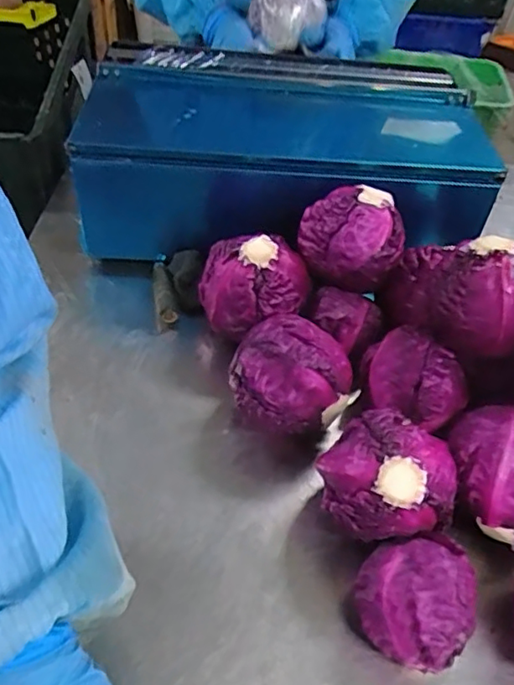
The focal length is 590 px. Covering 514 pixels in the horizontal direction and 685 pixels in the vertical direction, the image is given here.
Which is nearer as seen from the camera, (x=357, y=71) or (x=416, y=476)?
(x=416, y=476)

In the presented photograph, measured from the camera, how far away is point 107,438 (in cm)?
59.9

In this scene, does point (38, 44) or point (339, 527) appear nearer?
point (339, 527)

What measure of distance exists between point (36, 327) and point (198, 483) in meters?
0.239

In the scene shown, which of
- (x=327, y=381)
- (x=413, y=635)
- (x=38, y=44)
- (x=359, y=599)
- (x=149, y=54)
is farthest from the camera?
(x=38, y=44)

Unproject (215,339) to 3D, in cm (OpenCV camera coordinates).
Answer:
(-5.1, -0.3, 71.7)

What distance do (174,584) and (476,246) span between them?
1.309ft

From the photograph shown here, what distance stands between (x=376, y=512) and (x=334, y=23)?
824mm

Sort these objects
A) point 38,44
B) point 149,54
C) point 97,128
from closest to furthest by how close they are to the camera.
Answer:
1. point 97,128
2. point 149,54
3. point 38,44

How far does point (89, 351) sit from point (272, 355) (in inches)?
8.97

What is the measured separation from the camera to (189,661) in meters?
0.471

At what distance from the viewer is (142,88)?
77.9 centimetres

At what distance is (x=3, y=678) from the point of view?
12.25 inches

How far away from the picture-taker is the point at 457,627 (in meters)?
0.428

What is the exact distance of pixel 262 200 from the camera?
2.310 feet

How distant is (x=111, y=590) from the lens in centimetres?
34.7

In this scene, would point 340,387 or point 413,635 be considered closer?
point 413,635

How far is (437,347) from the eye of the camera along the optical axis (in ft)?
1.856

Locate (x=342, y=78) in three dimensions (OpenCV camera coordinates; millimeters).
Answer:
(119, -367, 805)

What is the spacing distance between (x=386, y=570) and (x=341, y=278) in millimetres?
305

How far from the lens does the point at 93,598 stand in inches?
12.95

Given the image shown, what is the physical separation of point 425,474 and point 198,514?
0.210 meters

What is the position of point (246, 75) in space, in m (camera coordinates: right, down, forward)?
(-0.014, -0.360, 0.788)
